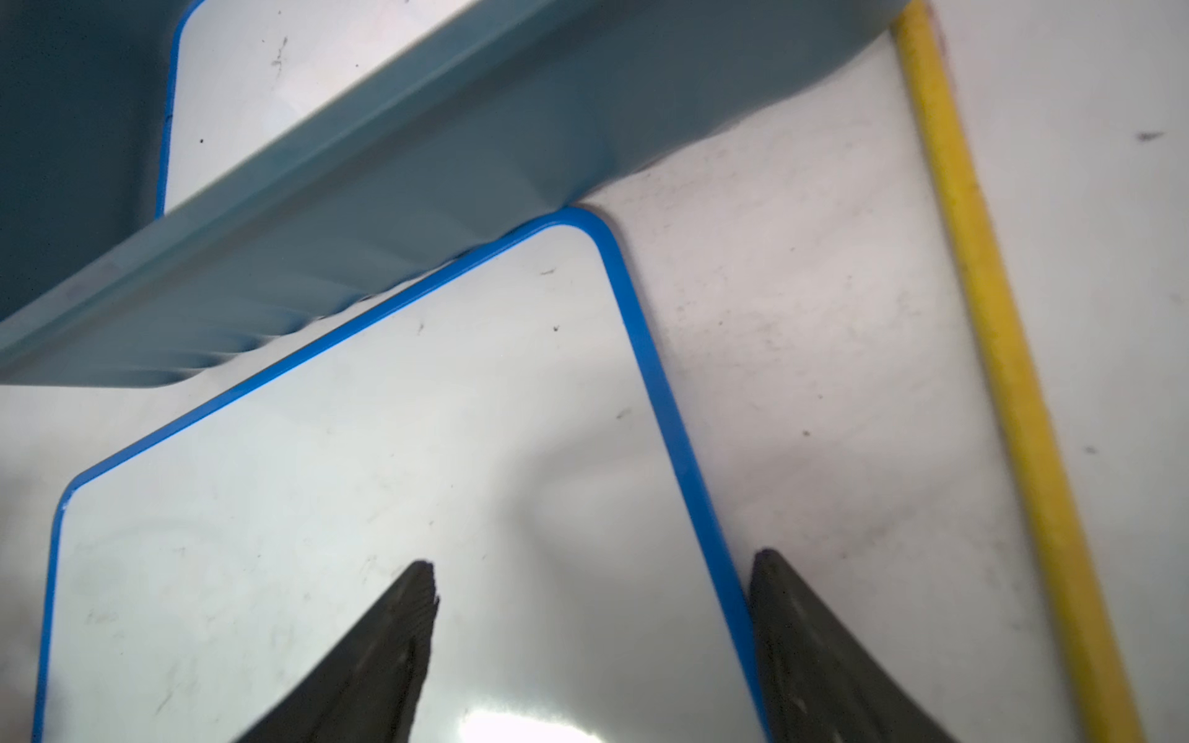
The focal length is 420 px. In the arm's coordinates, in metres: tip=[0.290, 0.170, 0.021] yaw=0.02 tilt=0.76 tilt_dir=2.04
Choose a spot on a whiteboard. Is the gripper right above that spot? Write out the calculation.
Whiteboard: pixel (468, 434)
Going straight down, the gripper lands at: (609, 575)
Error right in the image ≈ -0.046 m
Error up in the image ≈ 0.035 m
Image right, in the arm's axes = (cos(yaw), sin(yaw)) = (cos(0.02), sin(0.02)) = (1.000, 0.020)
Image up, in the arm's axes = (-sin(yaw), cos(yaw)) = (-0.020, 1.000)
Move = error right × image right + error up × image up = -0.046 × (1.000, 0.020) + 0.035 × (-0.020, 1.000) = (-0.047, 0.034) m
Target = tip + move = (0.290, 0.170) + (-0.047, 0.034) = (0.243, 0.204) m
Length of the move = √((-0.047)² + 0.034²) = 0.058 m
Lined up (within 0.02 m)? 0.058 ≥ 0.02, so no
